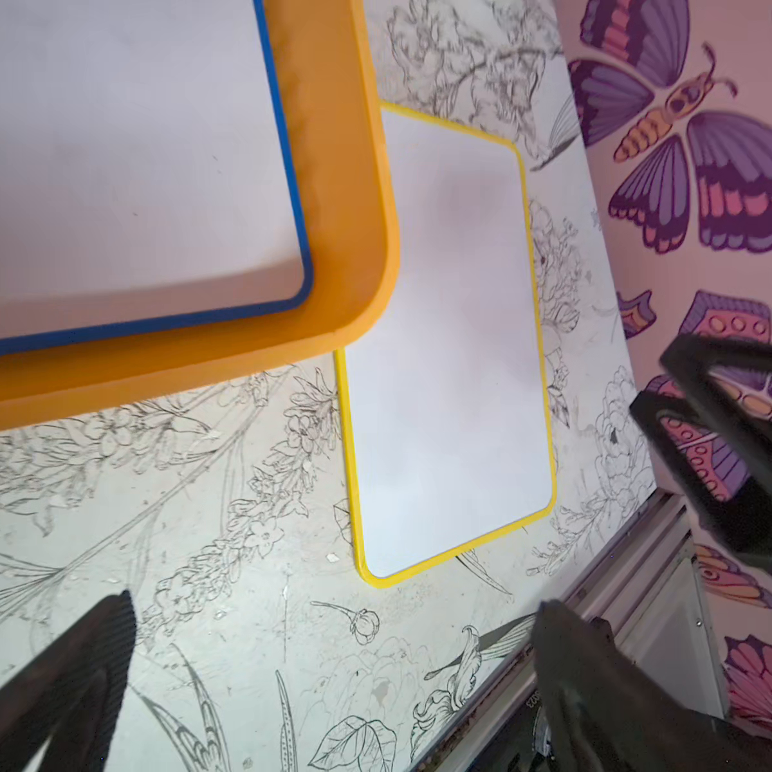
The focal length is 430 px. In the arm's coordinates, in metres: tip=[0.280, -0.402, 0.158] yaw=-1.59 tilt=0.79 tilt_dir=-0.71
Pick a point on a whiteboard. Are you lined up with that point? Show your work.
Whiteboard: pixel (444, 406)
Spot straight below the gripper: (176, 514)
Offset right in the image: about 0.184 m
Offset up in the image: about 0.055 m
Image right, in the arm's axes = (cos(yaw), sin(yaw)) = (cos(-1.59), sin(-1.59)) = (-0.019, -1.000)
Image up, in the arm's axes = (-sin(yaw), cos(yaw)) = (1.000, -0.019)
Move = offset right * image right + offset up * image up = 0.184 * (-0.019, -1.000) + 0.055 * (1.000, -0.019) = (0.052, -0.185) m
Goal = tip + move = (0.280, -0.402) + (0.052, -0.185) = (0.332, -0.587) m
Length of the move = sqrt(0.052^2 + (-0.185)^2) = 0.192 m
Lined up (within 0.02 m)? 0.192 >= 0.02, so no
